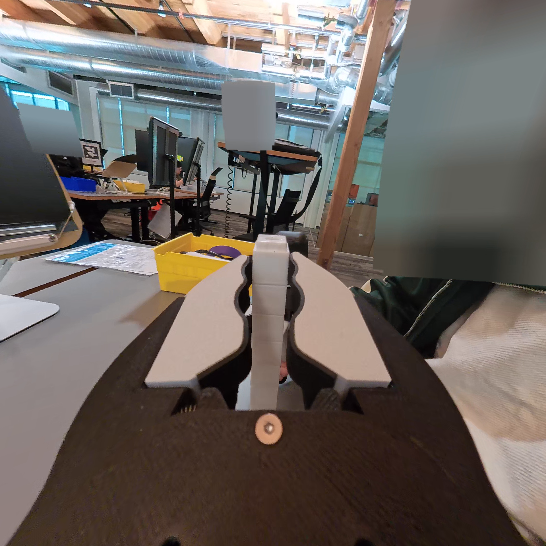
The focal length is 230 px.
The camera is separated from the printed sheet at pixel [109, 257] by 68.3 centimeters.
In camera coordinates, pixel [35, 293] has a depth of 45.5 centimeters.
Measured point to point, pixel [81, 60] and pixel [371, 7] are 537.7 centimeters apart.
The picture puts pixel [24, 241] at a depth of 31.5 centimeters.
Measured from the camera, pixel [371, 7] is 239.7 centimeters away.
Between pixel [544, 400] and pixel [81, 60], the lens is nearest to pixel [544, 400].
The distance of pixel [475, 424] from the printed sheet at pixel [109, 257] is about 85.2 centimeters.
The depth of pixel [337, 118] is 432.9 centimeters.
